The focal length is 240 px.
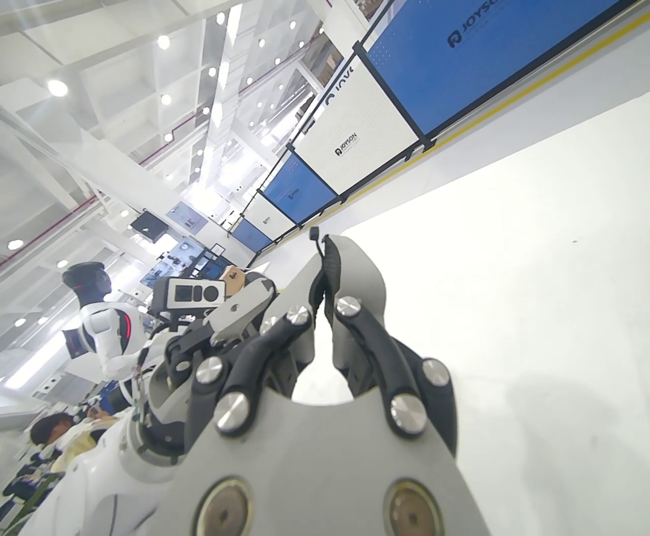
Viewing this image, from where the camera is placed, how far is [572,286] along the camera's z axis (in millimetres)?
215

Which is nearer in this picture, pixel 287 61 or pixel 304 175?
pixel 304 175

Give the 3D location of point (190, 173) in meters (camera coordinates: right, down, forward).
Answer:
(-3.626, -2.214, 5.880)

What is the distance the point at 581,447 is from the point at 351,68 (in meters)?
2.634

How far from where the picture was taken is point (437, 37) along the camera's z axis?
1.685 m

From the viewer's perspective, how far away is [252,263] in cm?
494.9

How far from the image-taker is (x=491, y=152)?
151.6 cm

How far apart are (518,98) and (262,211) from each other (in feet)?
11.289

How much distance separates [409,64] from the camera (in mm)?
1865

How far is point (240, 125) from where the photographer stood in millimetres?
5702

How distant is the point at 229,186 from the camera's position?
243.84 inches

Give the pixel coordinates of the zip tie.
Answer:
(316,234)

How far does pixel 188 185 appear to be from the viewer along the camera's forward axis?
19.489 ft

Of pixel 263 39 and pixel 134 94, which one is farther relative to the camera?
pixel 263 39

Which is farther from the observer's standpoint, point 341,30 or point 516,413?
point 341,30

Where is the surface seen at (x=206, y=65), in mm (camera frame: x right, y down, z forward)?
(-2573, -4048, 4703)

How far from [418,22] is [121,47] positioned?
4.028 meters

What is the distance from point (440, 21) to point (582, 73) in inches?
37.81
